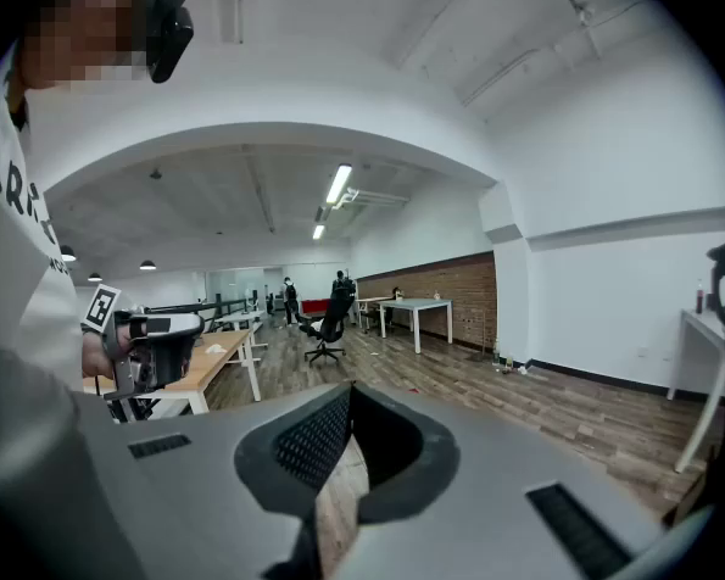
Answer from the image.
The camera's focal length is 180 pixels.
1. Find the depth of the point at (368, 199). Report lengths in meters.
3.36 meters
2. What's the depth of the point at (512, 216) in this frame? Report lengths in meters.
1.56 meters
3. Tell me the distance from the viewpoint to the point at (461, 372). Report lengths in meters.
1.90 meters
